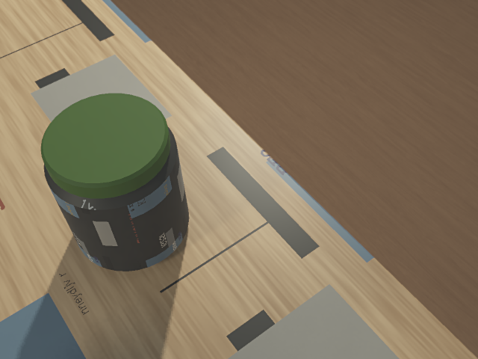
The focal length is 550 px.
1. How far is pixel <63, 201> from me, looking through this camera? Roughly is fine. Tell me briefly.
Estimated at 14 inches.
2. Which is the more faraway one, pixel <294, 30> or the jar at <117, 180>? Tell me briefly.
That's pixel <294, 30>.
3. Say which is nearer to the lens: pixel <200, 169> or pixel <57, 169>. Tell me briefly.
Should be pixel <57, 169>.
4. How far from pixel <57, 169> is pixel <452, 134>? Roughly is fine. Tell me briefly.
approx 61 inches
